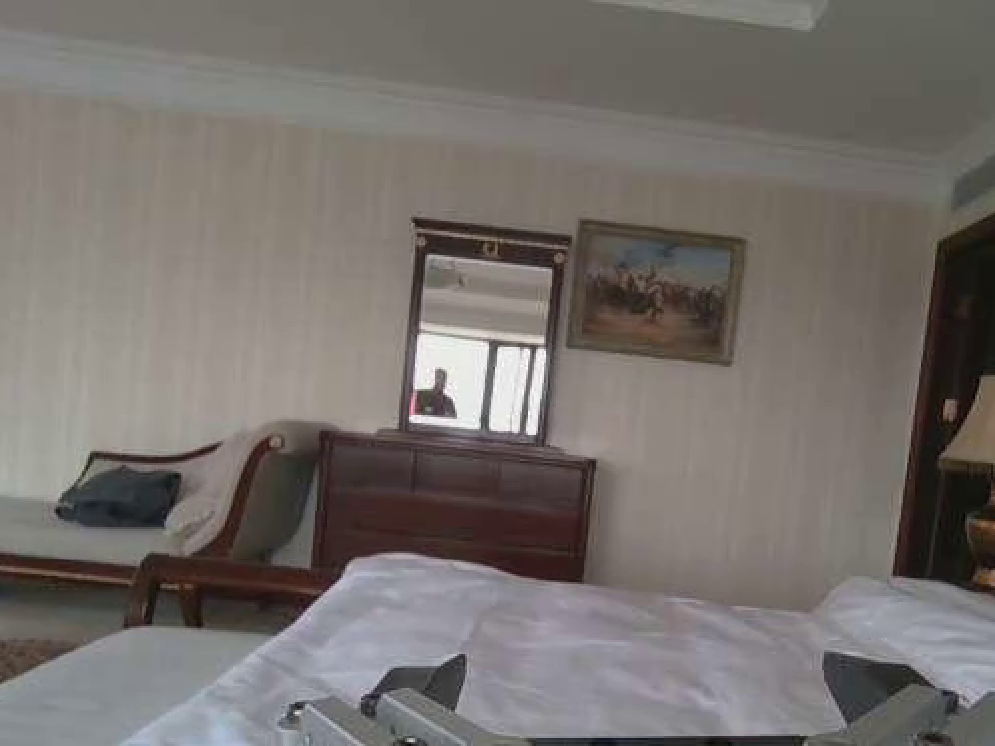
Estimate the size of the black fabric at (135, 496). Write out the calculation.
Physical size ≈ 44.6 cm
Endpoints: (62, 496), (176, 496)
Apparent size = 176 − 62 = 114 px
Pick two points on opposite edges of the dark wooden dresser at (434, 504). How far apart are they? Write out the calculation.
Physical size ≈ 113.2 cm
Endpoints: (320, 499), (588, 512)
Apparent size = √((588 − 320)² + (512 − 499)²) = 268 px
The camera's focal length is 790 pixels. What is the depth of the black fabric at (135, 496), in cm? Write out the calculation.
Distance = focal length × physical size / apparent size = 790 × 44.6 / 114 = 309.1 cm
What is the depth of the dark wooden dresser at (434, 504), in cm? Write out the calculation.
Distance = focal length × physical size / apparent size = 790 × 113.2 / 268 = 333.7 cm
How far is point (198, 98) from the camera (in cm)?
361.0
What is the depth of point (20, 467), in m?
3.683
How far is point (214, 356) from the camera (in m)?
3.697
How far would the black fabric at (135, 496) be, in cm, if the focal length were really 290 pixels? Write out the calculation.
Distance = focal length × physical size / apparent size = 290 × 44.6 / 114 = 113.5 cm
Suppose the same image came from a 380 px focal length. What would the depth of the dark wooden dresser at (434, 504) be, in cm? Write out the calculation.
Distance = focal length × physical size / apparent size = 380 × 113.2 / 268 = 160.5 cm
